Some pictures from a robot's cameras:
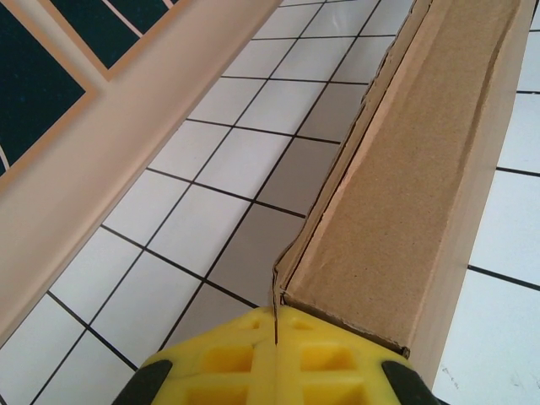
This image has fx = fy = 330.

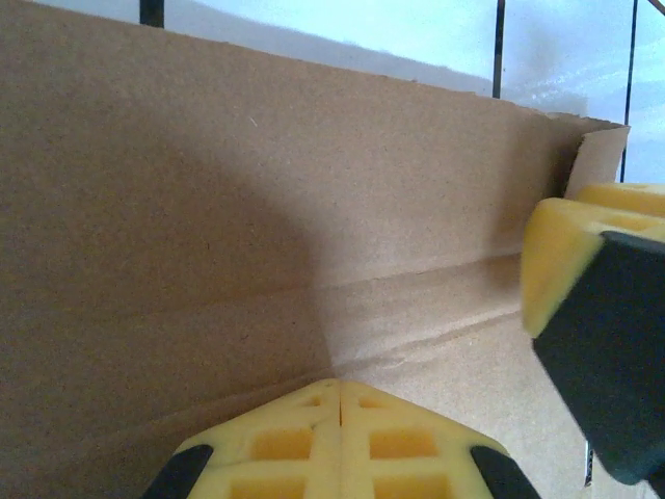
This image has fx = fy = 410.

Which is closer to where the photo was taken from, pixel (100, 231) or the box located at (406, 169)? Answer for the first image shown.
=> That's the box located at (406, 169).
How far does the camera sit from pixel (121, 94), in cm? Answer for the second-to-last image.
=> About 46.4 cm.
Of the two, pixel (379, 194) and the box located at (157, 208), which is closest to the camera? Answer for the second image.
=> That's the box located at (157, 208).
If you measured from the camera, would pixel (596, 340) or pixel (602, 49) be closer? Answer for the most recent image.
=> The nearer one is pixel (596, 340).
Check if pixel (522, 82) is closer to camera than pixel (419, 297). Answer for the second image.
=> No
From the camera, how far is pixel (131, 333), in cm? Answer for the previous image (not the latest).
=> I'd estimate 33.1 cm.
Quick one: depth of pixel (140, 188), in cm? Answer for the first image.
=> Somewhere near 45.8 cm.
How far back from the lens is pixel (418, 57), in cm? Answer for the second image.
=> Somewhere near 10.6 cm.
